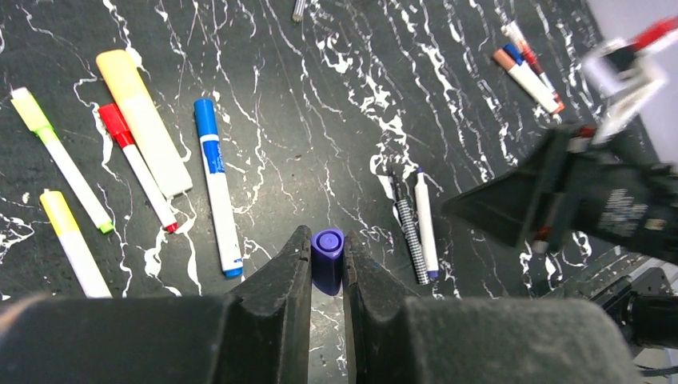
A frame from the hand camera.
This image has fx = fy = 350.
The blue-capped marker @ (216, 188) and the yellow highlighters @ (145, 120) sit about 2.8 inches from each other.
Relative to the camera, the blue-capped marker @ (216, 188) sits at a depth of 10.6 inches.
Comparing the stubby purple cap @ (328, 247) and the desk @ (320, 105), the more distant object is the desk.
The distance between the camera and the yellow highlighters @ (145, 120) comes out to 10.1 inches.
